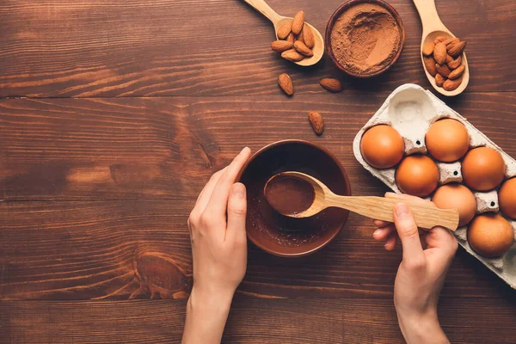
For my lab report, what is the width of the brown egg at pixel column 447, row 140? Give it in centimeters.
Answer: Something like 4.4 centimetres.
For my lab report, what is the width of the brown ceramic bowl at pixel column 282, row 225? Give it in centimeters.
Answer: Something like 12.3 centimetres.
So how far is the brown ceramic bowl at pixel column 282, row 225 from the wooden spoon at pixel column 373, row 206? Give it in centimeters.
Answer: Close to 11.4 centimetres.
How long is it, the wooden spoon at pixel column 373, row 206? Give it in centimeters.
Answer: 18.9 centimetres, roughly.
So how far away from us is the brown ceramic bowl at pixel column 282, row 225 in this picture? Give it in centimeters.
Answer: About 70.7 centimetres.
